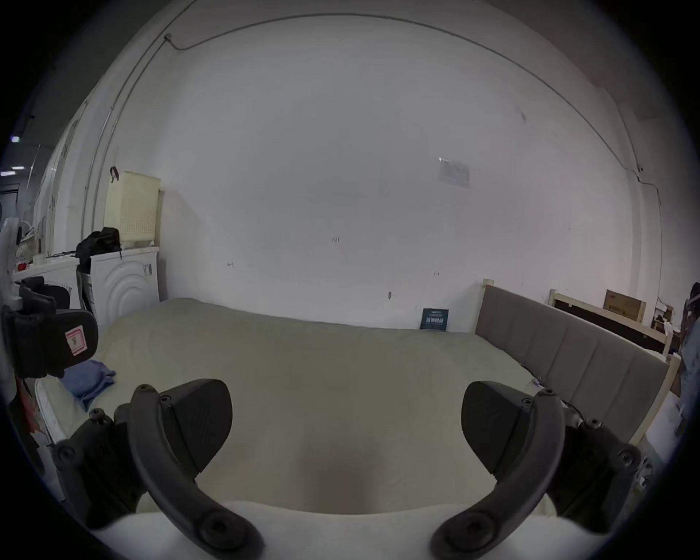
Operator: is the spot at pixel (452, 319) nearer to camera compared to the spot at pixel (386, 346)
Robot: No.
Operator: Give me the depth of the spot at pixel (216, 167).
Robot: Around 101.0cm.
Operator: Depth estimate for the spot at pixel (325, 405), please.
Robot: Around 49.5cm.
Operator: depth from camera for the spot at pixel (362, 257)
Robot: Around 112.1cm.
Operator: At what distance from the camera does the spot at pixel (270, 221) appear?
Robot: Around 107.9cm.
Operator: If I'm looking through this camera, how far away is the spot at pixel (372, 202)?
Robot: Around 107.3cm.
